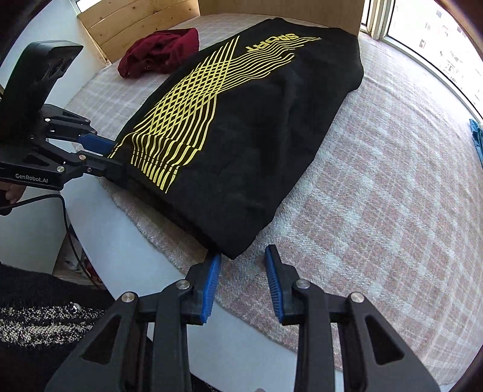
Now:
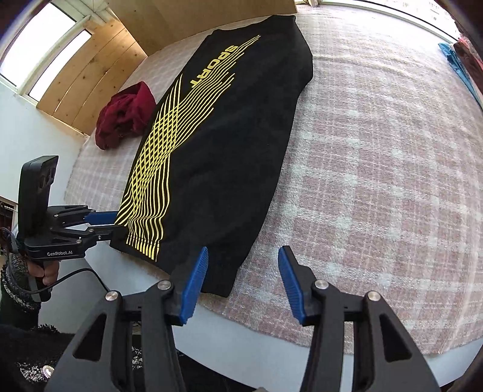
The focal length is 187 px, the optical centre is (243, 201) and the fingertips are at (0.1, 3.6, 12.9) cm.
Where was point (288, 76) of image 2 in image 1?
[342, 77]
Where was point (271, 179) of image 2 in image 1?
[306, 157]
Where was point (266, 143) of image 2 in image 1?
[307, 123]
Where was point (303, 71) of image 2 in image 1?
[354, 80]
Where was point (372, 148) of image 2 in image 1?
[392, 166]
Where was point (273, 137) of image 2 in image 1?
[315, 121]
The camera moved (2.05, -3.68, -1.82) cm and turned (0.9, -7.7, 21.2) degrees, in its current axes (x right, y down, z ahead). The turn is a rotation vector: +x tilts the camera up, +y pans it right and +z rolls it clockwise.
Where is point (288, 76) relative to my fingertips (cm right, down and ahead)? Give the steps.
In image 1: (342, 77)
Lens distortion: too large to triangulate
Depth ~ 17.0 cm
Right of the camera ~ 5.0 cm
Down from the camera ~ -14.1 cm
From the fingertips = (right, down, depth) - fingertips = (5.0, -14.1, 17.0) - (0.1, 3.6, 12.9) = (4.9, -17.7, 4.1) cm
Between the fingers? no
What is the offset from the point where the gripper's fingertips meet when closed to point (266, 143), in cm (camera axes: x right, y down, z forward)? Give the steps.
In image 1: (307, 123)
Lens distortion: too large to triangulate
Depth ~ 16.4 cm
Right of the camera ~ 2.1 cm
Down from the camera ~ -5.3 cm
From the fingertips = (right, down, depth) - fingertips = (2.1, -5.3, 16.4) - (0.1, 3.6, 12.9) = (2.0, -8.9, 3.5) cm
Between the fingers? no
